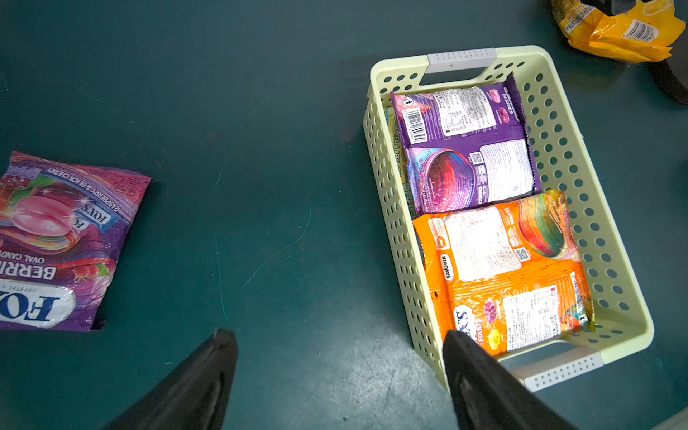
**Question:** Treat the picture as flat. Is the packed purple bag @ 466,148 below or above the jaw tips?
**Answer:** Above.

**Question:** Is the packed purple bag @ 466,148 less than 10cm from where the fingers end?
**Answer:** No.

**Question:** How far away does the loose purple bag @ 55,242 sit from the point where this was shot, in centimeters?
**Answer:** 21.9cm.

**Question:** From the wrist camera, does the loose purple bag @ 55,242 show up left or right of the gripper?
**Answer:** Left.

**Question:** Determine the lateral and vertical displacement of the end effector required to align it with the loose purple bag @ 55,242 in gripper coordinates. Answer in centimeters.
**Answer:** Left by 26.1cm, down by 3.7cm.

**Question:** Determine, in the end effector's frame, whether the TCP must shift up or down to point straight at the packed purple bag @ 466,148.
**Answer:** Up.

